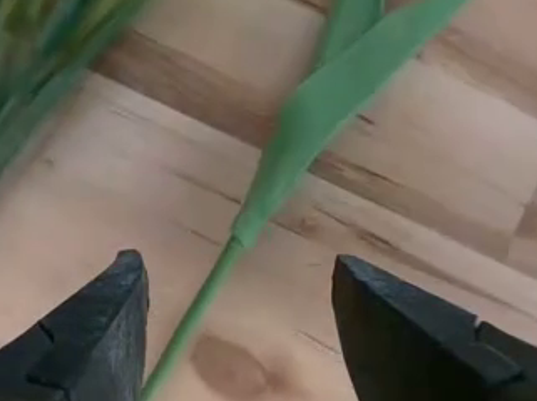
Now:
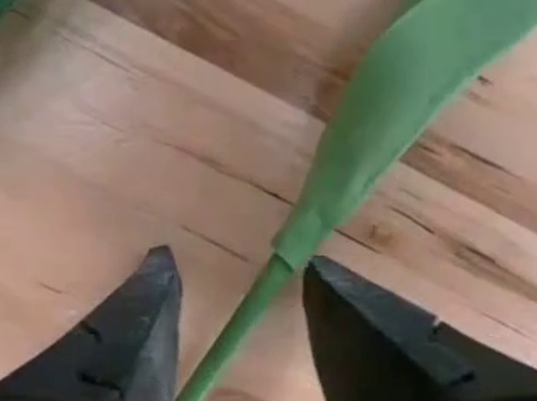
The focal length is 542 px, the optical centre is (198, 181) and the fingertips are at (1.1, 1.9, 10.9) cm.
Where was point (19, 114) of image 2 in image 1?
[68, 152]
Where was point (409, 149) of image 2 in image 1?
[315, 165]
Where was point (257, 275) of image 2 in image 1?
[221, 252]
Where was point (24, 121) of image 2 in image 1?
[71, 156]
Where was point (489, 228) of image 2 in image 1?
[383, 220]
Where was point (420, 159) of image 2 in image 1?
[333, 175]
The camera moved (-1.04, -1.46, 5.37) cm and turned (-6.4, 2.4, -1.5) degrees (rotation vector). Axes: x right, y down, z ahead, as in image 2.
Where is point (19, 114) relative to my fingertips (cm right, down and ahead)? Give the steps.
Match in image 1: (68, 152)
Lens distortion: small
With the camera's turn undone = (68, 152) rotated by (6.4, -2.4, 1.5) degrees = (44, 86)
Shift in y = 86 - 114 = -28 px
Pixels from centre = 86 - 181 = -95 px
Depth = (focal length * move down - pixels from centre * move ahead) / shift = (542 * (-1.46) - (-95) * 5.37) / (-28) = (-791.32 - (-510.15)) / (-28) = -281.17 / (-28) = 10.0 cm
Right of the camera = (x - centre x) * depth / focal length = (19 - 198) * 10.0 / 542 = -3.3 cm
Down from the camera = (y - centre y) * depth / focal length = (114 - 181) * 10.0 / 542 = -1.2 cm
From the fingertips = (right, down, depth) - fingertips = (-3.3, -1.2, 10.0) - (1.1, 1.9, 10.9) = (-4.4, -3.1, -0.9) cm
Is that point where the fingertips would close? no
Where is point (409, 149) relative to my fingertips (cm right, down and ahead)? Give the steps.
Match in image 1: (315, 165)
Lens distortion: small
With the camera's turn undone = (315, 165) rotated by (6.4, -2.4, 1.5) degrees = (294, 107)
Shift in x = 294 - 409 = -115 px
Pixels from centre = 294 - 198 = 96 px
Depth = (focal length * move right - pixels from centre * move ahead) / shift = (542 * (-1.04) - 96 * 5.37) / (-115) = (-563.68 - 515.52) / (-115) = -1079.2 / (-115) = 9.4 cm
Right of the camera = (x - centre x) * depth / focal length = (409 - 198) * 9.4 / 542 = 3.7 cm
Down from the camera = (y - centre y) * depth / focal length = (149 - 181) * 9.4 / 542 = -0.6 cm
From the fingertips = (right, down, depth) - fingertips = (3.7, -0.6, 9.4) - (1.1, 1.9, 10.9) = (2.6, -2.5, -1.5) cm
Is that point where the fingertips would close? no
